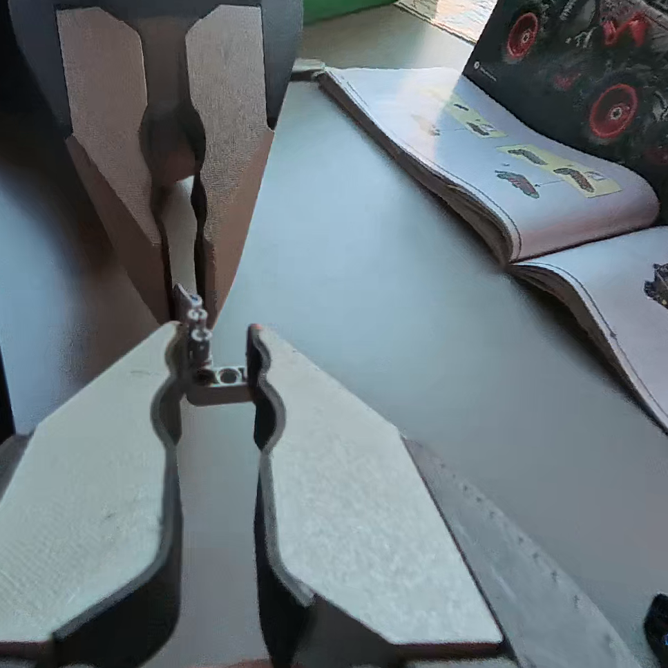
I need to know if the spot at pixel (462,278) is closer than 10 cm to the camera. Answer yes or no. No.
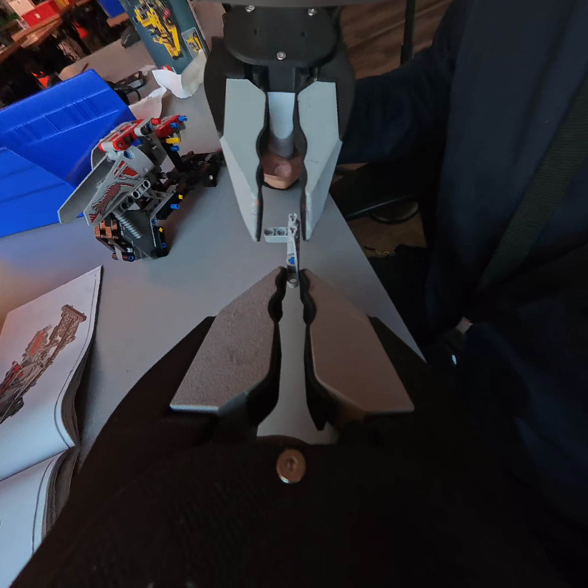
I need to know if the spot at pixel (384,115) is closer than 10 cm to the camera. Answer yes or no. No.
